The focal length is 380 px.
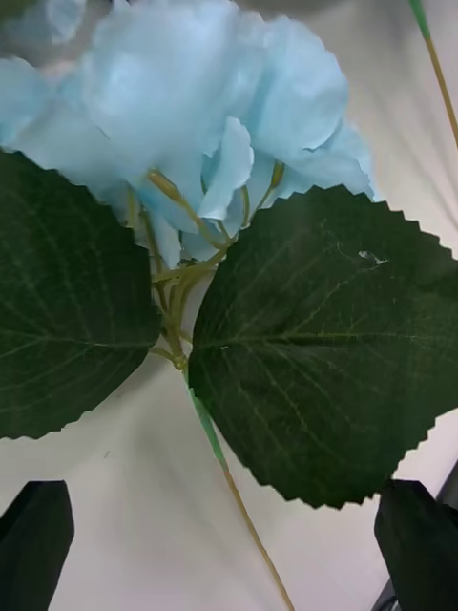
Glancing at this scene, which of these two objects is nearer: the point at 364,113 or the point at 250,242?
the point at 250,242

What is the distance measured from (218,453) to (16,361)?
0.370ft

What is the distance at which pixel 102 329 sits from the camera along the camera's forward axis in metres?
0.113

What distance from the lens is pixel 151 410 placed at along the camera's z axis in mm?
171

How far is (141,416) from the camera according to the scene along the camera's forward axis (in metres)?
0.170

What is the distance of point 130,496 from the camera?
0.169 meters

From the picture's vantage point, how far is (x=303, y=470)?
101 mm

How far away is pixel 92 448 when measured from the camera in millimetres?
162

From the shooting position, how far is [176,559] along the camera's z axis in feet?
0.586

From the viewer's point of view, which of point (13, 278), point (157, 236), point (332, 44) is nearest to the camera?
point (13, 278)

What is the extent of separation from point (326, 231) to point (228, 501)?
147 mm

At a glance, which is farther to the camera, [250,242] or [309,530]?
[309,530]

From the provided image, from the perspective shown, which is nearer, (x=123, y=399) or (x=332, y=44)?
(x=123, y=399)

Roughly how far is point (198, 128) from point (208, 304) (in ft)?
0.169

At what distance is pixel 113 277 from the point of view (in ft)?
0.354

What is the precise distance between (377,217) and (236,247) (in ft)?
0.140

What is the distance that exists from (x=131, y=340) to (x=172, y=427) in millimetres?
70

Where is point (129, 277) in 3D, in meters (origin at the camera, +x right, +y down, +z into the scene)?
(-0.029, -0.009, 0.112)

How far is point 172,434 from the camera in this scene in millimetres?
175

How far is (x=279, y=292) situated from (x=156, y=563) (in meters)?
0.150

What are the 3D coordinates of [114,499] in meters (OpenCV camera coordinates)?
(-0.050, 0.087, 0.166)

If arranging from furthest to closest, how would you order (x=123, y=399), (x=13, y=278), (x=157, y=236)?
(x=123, y=399)
(x=157, y=236)
(x=13, y=278)

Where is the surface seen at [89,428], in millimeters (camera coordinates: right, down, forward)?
(-59, 53, 161)
